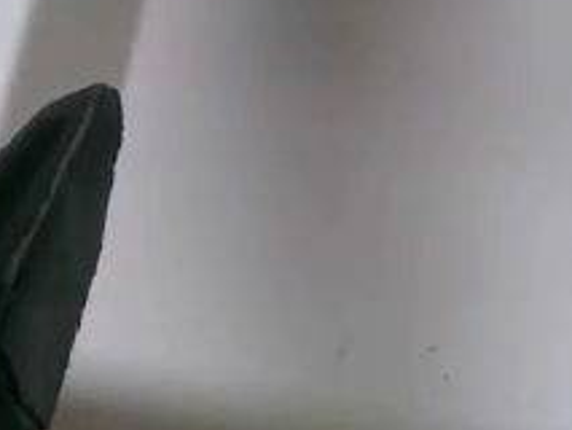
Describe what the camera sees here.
A plain, pale grey surface fills most of the view, with a few small dark specks near the bottom right. A dark, tapered piece, likely a gripper finger, comes in from the left edge. There is a brownish band along the bottom.
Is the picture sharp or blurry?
It is rather soft and blurry, with little fine detail.
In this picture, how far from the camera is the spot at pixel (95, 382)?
48.6 cm
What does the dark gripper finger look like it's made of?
Probably plastic or rubber
